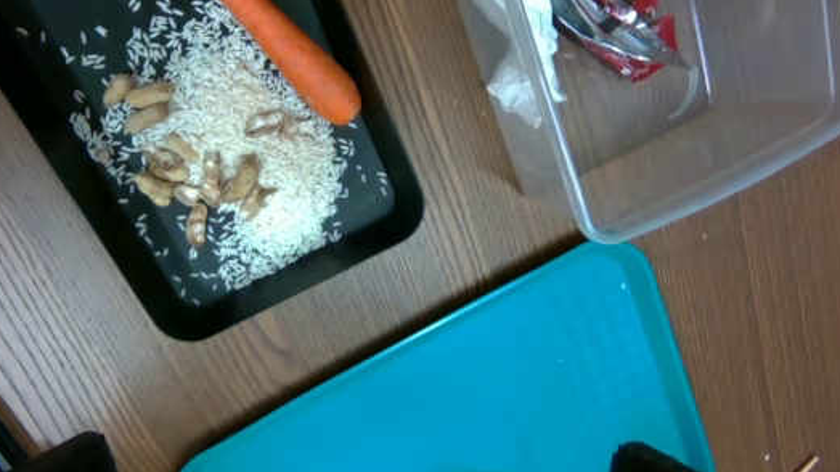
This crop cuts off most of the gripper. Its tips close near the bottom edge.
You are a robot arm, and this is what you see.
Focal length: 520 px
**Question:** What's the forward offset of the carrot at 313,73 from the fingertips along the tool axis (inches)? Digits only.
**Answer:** 10.3

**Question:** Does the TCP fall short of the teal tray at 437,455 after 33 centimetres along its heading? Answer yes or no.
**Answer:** No.

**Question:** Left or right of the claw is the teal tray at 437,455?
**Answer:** right

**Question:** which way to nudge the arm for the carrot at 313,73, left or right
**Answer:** left

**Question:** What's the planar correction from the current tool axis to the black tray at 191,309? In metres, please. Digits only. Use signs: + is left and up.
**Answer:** (0.118, -0.105)

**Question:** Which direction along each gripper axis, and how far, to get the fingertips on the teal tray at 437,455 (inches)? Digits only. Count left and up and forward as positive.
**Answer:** (-2.4, -9.8, 9.9)

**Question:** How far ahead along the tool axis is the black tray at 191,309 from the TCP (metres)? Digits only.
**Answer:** 0.242

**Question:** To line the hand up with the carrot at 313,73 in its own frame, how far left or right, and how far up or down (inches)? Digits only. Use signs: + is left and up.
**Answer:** (1.2, 1.8)

